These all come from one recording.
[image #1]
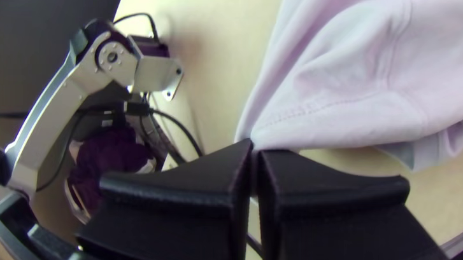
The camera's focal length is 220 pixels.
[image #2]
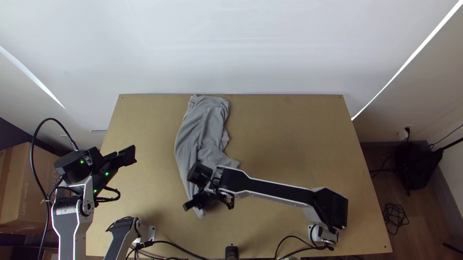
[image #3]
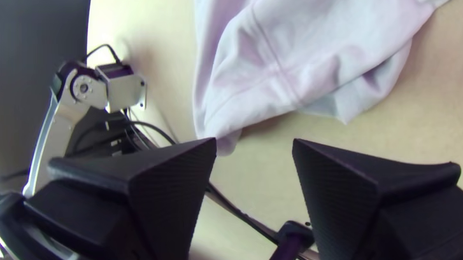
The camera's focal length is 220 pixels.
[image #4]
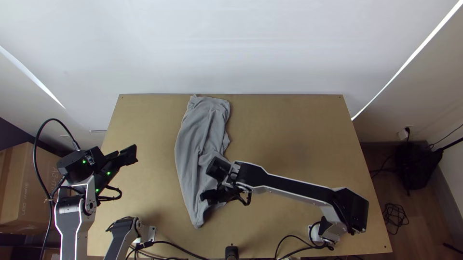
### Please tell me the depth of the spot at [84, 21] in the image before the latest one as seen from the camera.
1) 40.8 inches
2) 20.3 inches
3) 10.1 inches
1)

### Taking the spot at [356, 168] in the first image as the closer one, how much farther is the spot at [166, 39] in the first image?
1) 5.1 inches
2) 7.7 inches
1)

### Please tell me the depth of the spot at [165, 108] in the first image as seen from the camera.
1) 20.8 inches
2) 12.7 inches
2)

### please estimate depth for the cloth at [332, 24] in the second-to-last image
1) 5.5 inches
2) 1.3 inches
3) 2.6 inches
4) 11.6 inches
1)

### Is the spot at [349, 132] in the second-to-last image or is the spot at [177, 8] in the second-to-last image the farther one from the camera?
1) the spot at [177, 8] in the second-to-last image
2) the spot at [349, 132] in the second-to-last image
1)

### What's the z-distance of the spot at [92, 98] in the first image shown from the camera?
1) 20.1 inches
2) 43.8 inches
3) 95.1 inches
2)

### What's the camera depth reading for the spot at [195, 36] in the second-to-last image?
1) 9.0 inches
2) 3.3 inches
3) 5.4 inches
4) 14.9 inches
1)

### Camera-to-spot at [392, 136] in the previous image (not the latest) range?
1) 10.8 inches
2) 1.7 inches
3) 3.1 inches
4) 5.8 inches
4)

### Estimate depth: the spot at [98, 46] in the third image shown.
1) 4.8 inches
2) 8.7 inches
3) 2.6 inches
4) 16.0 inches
4)

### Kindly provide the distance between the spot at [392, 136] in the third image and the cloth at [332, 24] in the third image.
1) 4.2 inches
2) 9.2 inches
1)

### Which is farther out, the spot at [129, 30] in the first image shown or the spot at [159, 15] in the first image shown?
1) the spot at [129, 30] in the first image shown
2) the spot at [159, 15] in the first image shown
1)

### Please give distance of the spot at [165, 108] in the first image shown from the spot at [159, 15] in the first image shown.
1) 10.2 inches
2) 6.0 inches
2)

